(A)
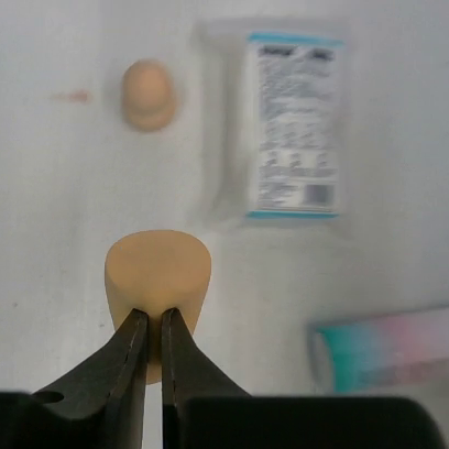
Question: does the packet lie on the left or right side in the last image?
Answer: Right.

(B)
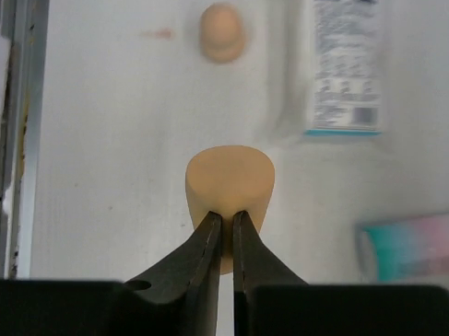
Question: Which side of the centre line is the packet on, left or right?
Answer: Right.

